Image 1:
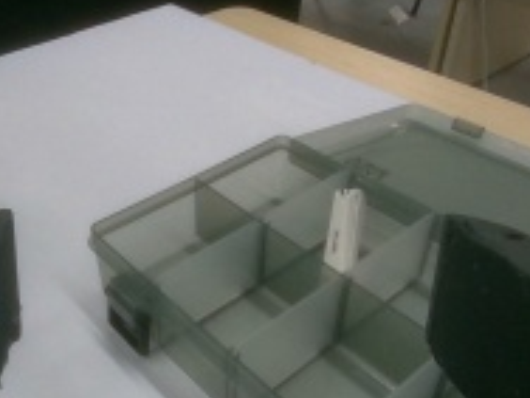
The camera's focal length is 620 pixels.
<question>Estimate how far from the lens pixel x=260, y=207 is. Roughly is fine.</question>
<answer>36 centimetres</answer>
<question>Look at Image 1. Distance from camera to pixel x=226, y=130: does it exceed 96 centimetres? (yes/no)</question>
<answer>No</answer>
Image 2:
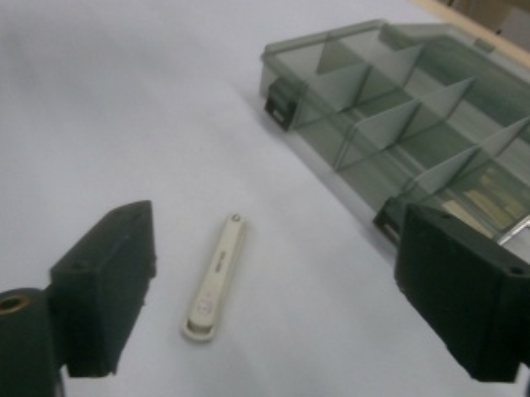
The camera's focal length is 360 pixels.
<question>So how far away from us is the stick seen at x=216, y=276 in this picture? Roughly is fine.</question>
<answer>18 centimetres</answer>
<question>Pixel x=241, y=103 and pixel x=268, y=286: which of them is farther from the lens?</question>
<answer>Pixel x=241, y=103</answer>
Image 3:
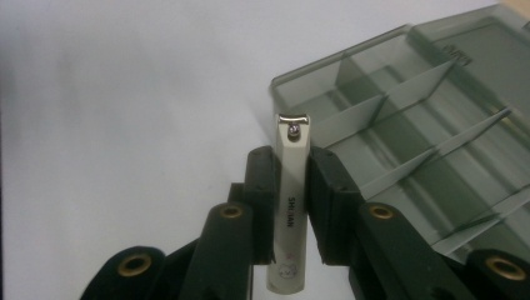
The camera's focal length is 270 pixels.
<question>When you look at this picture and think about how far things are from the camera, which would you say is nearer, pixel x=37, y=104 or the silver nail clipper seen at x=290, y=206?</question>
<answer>The silver nail clipper seen at x=290, y=206</answer>
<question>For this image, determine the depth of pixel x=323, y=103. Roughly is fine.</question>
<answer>24 centimetres</answer>
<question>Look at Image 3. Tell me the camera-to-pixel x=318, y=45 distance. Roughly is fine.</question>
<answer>27 centimetres</answer>
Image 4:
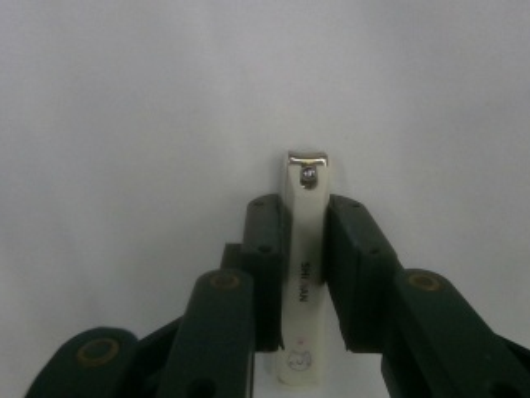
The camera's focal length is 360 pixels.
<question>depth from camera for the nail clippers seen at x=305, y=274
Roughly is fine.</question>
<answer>9 centimetres</answer>
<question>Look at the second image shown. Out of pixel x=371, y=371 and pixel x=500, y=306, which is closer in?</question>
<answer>Pixel x=500, y=306</answer>
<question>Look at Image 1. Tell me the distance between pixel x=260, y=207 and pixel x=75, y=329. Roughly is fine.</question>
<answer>13 centimetres</answer>
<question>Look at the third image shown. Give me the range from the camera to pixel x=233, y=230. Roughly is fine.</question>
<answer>6 centimetres</answer>
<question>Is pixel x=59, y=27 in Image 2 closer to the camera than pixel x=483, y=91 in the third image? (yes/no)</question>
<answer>No</answer>
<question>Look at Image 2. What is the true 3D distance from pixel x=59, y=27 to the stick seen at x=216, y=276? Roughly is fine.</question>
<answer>29 centimetres</answer>
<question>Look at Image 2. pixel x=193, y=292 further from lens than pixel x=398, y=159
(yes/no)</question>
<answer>No</answer>
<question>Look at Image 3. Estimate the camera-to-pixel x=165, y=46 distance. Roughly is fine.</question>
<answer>28 centimetres</answer>
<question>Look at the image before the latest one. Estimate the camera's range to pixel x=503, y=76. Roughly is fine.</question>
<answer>24 centimetres</answer>
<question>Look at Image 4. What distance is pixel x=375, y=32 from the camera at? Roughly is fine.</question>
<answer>11 centimetres</answer>
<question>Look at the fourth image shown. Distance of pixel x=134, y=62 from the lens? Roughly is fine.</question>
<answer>10 centimetres</answer>
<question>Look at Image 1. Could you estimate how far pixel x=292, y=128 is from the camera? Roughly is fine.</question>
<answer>44 centimetres</answer>
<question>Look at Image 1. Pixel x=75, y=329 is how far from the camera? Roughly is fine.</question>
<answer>28 centimetres</answer>
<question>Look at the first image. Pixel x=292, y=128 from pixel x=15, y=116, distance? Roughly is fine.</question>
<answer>20 centimetres</answer>
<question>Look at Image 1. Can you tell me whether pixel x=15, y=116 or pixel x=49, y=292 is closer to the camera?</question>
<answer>Pixel x=49, y=292</answer>
